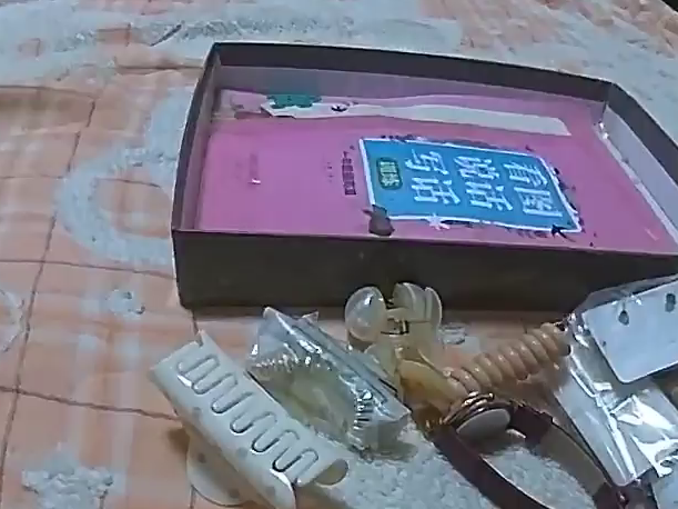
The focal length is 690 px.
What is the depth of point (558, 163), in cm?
43.9
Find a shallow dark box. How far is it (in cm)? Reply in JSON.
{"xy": [674, 165], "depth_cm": 41.4}
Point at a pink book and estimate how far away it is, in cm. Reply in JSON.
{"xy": [447, 192], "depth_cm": 38.5}
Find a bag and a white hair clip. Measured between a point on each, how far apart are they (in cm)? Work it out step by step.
Bag: at (654, 332), depth ≈ 28.5 cm
White hair clip: at (253, 428), depth ≈ 22.7 cm
Offset across the image ≈ 16.7 cm
Depth offset = 28.5 - 22.7 = 5.8 cm
Distance = √(offset across the image² + depth offset²) = √(16.7² + 5.8²) = 17.7 cm
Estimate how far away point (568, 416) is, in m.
0.292
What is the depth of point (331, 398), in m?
0.266
